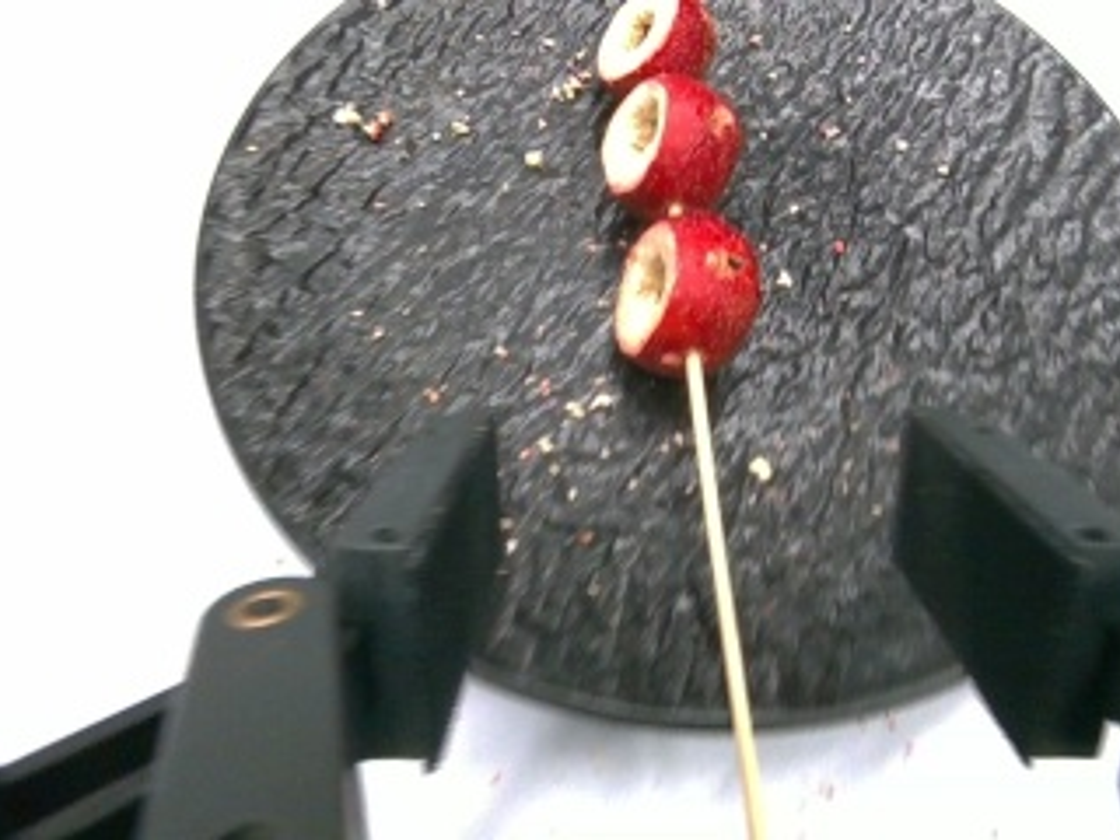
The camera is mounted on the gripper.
Someone sharing the camera's viewpoint is told to glance toward the round black textured plate located at (946,201). With 12 o'clock straight ahead, should they glance nearer 9 o'clock or 3 o'clock? 3 o'clock
Turning the picture 90 degrees anticlockwise into portrait, which half would hold the round black textured plate located at (946,201), the bottom or top? top
